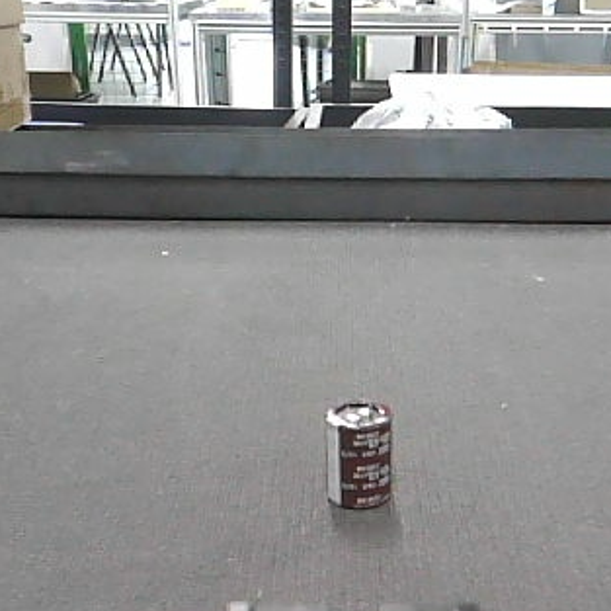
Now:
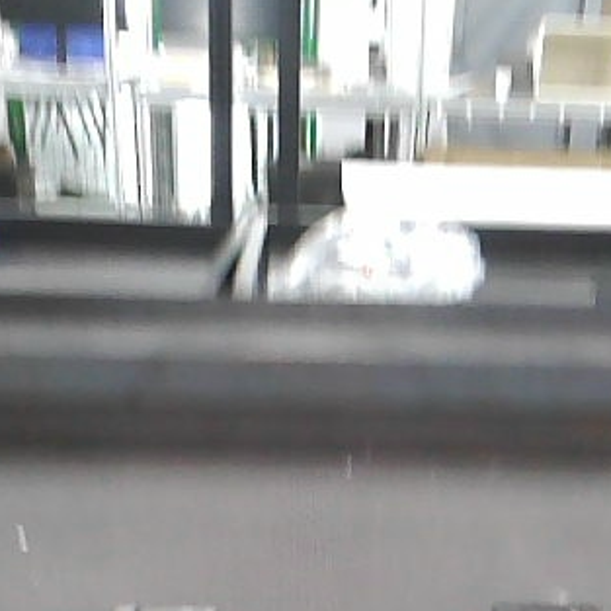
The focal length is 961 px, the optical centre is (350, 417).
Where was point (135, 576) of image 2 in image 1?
[245, 269]
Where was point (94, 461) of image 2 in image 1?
[206, 222]
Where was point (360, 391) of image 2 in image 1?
[400, 165]
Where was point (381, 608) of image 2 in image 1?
[413, 282]
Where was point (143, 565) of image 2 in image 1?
[249, 265]
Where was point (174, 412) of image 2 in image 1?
[263, 185]
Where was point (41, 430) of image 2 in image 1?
[167, 200]
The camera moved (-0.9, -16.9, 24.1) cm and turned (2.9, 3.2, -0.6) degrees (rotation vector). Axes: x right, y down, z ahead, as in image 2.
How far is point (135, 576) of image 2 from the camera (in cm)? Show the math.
Match in image 1: (245, 269)
Lens distortion: small
Corrected for the turn = (245, 269) rotated by (-2.9, -3.2, 0.6) degrees = (192, 316)
Disparity in y = 316 − 576 = -260 px
Pixels from centre = 316 − 417 = -101 px
Depth = (focal length × move down − pixels from centre × move ahead) / disparity = (961 × (-16.9) − (-101) × 24.1) / (-260) = (-16240.9 − (-2434.1)) / (-260) = -13806.8 / (-260) = 53.1 cm
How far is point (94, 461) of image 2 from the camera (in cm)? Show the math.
Match in image 1: (206, 222)
Lens distortion: small
Corrected for the turn = (206, 222) rotated by (-2.9, -3.2, 0.6) degrees = (154, 269)
Disparity in y = 269 − 461 = -192 px
Pixels from centre = 269 − 417 = -148 px
Depth = (focal length × move down − pixels from centre × move ahead) / disparity = (961 × (-16.9) − (-148) × 24.1) / (-192) = (-16240.9 − (-3566.8)) / (-192) = -12674.1 / (-192) = 66.0 cm
